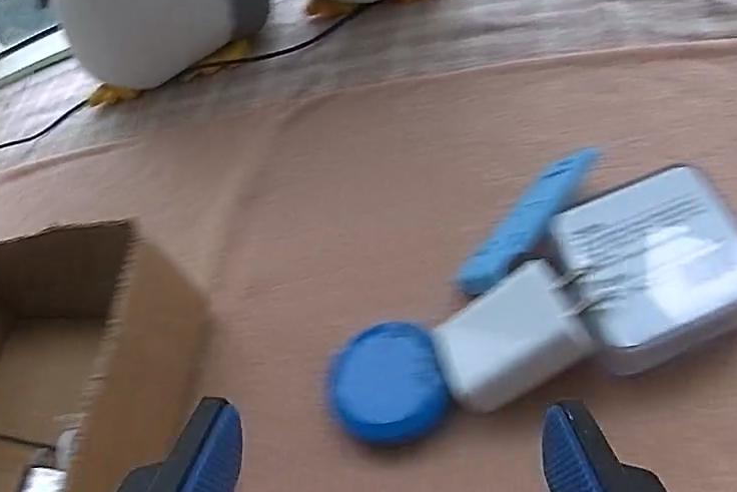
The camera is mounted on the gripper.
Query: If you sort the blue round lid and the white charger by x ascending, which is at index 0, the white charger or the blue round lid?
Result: The blue round lid
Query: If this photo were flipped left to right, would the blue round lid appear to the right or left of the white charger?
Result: Right
